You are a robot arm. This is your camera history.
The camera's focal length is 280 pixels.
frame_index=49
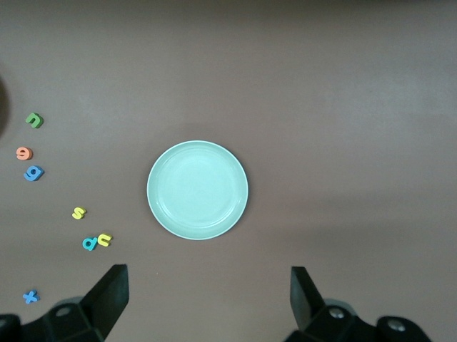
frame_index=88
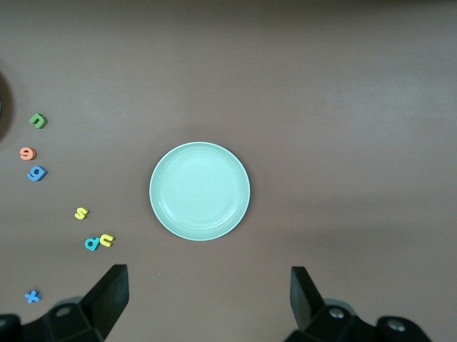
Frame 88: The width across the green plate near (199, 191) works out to 0.200 metres.
